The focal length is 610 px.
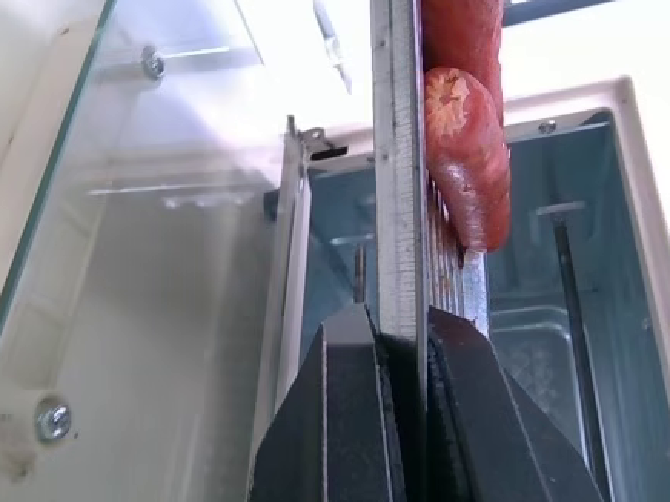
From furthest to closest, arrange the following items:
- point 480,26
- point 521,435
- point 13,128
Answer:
1. point 13,128
2. point 480,26
3. point 521,435

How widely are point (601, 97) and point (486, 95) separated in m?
0.17

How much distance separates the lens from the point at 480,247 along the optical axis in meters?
0.15

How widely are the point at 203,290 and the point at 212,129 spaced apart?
0.325 ft

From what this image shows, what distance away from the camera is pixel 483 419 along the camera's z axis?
6.3cm

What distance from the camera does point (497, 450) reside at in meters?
0.06

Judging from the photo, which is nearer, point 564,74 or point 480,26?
point 480,26

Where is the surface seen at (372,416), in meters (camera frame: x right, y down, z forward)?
(0.004, 0.018, 0.064)

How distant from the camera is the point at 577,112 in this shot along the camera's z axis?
260 millimetres

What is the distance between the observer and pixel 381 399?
0.07 metres

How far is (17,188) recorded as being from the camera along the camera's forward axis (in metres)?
0.18

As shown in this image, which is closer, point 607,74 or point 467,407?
point 467,407

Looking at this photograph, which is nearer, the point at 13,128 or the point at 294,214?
the point at 13,128

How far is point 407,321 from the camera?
0.07 m

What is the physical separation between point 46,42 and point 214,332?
14.1 cm

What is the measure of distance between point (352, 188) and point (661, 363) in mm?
164

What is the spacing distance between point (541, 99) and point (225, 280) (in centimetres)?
16.6

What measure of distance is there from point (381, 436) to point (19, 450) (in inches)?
5.69

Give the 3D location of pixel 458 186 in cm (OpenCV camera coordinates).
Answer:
(2.4, -1.2, 12.1)

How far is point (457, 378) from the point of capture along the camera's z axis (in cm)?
6.8

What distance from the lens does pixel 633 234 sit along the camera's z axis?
23.2cm

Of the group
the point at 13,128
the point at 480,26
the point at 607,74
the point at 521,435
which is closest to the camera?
the point at 521,435

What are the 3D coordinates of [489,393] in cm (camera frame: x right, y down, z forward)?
(1.7, 1.6, 6.6)
